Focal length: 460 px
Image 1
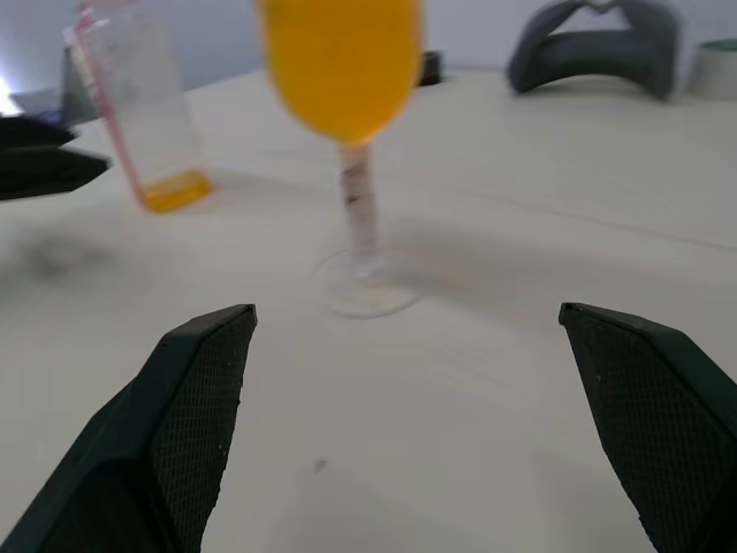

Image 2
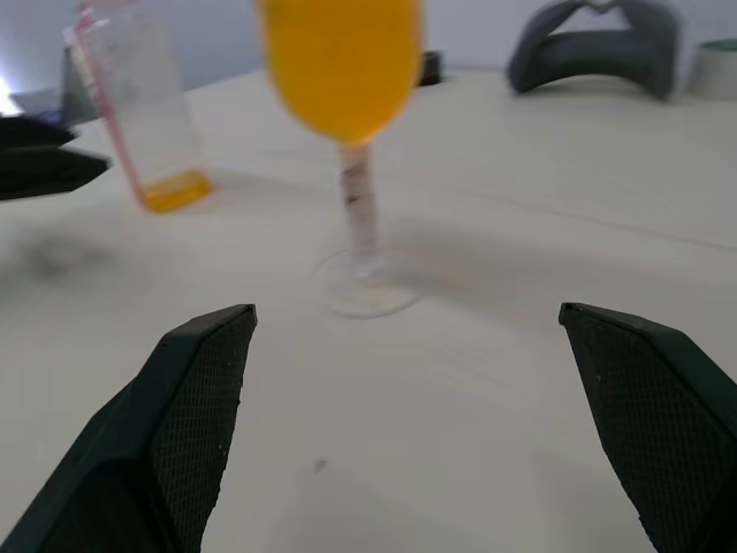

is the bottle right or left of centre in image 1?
left
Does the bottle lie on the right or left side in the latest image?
left
